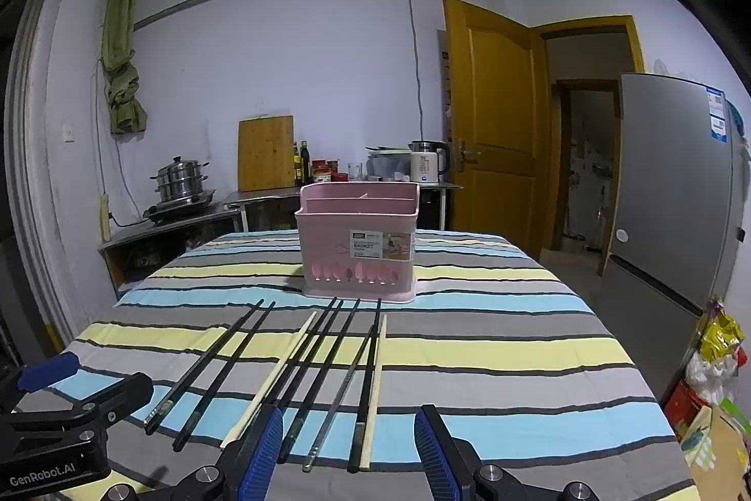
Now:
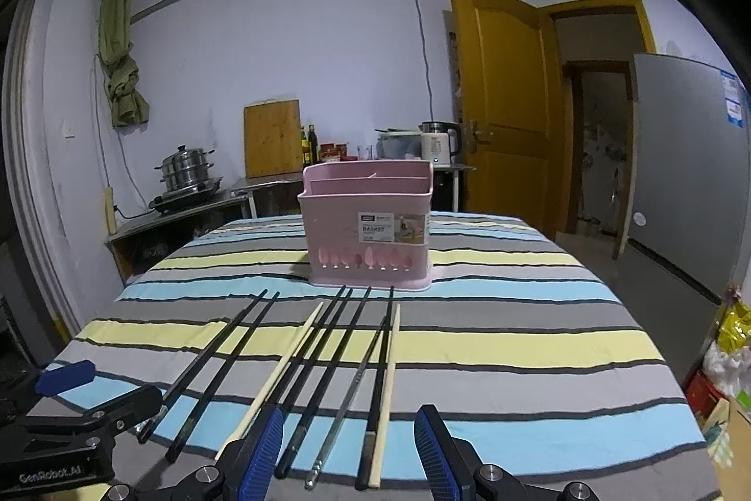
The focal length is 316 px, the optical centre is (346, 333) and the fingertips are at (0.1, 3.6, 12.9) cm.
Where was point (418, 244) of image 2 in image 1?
[404, 261]
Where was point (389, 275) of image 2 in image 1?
[377, 288]
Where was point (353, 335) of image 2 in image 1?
[344, 341]
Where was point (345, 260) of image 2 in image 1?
[336, 274]
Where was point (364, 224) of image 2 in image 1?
[355, 242]
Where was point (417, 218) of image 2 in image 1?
[403, 237]
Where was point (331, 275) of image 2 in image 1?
[323, 287]
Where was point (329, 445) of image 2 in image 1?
[323, 434]
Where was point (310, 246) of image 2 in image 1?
[305, 260]
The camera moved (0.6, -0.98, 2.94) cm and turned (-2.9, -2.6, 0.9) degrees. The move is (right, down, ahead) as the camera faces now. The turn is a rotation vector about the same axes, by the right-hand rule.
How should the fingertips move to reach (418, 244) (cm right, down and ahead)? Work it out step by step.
In image 1: (404, 261)
Lens distortion: small
Corrected for the turn = (404, 261) rotated by (2.9, 2.6, -0.9) degrees = (419, 242)
Disparity in y = 242 - 244 = -2 px, too small to triangulate
Estimated depth ≈ 31.7 cm
Right of the camera ≈ 7.6 cm
Down from the camera ≈ -9.4 cm
Offset = (right, down, depth) - fingertips = (7.6, -9.4, 31.7) - (0.1, 3.6, 12.9) = (7.5, -13.0, 18.8) cm
Between the fingers? no
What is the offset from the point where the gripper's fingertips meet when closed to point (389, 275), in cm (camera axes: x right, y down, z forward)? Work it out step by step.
In image 1: (377, 288)
Lens distortion: small
Corrected for the turn = (377, 288) rotated by (2.9, 2.6, -0.9) degrees = (391, 271)
Disparity in y = 271 - 275 = -4 px, too small to triangulate
Estimated depth ≈ 34.6 cm
Right of the camera ≈ 4.9 cm
Down from the camera ≈ -6.6 cm
Offset = (right, down, depth) - fingertips = (4.9, -6.6, 34.6) - (0.1, 3.6, 12.9) = (4.8, -10.2, 21.7) cm
Between the fingers? no
